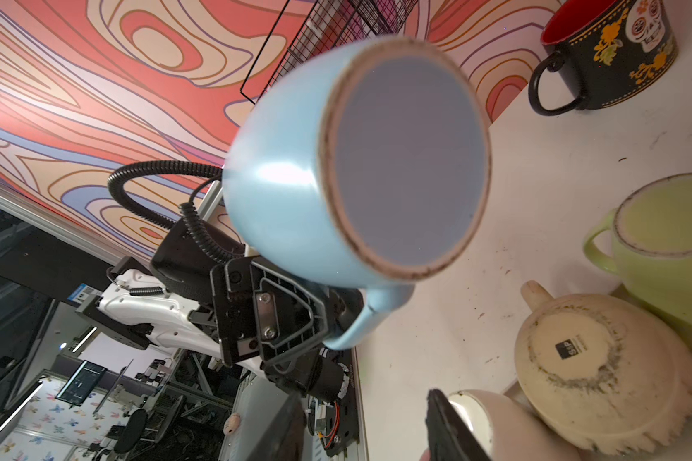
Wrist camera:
(1) Left or right: where is the cream mug at (602, 369) relative to the jaws?
Solution: right
(2) gripper pushed 0.03 meters where it points... still short of the green mug at (683, 275)? Yes or no?
Solution: Yes.
(3) Gripper needs to face the green mug at (683, 275). What's the shift across and up/down? I need it in metres. Just the number. Count right and up as positive.
Solution: (0.185, 0.003)
(4) How far does the hand need to go straight ahead to be even with the cream mug at (602, 369)? I need it in metres. Just the number.
Solution: 0.055
